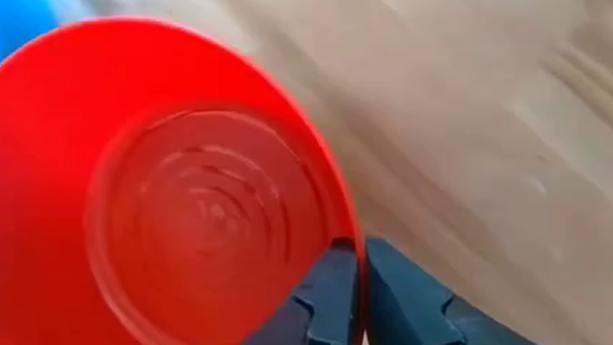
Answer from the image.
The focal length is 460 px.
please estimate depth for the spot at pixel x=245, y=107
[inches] Looks like 5.3in.
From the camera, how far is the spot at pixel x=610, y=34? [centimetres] Around 15.3cm.
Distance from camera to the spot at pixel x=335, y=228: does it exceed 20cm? nope
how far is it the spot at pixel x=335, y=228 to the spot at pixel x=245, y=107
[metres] About 0.043m.
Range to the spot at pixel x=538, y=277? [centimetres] That's 16.2cm.
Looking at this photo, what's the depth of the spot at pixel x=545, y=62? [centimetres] I'd estimate 15.9cm.
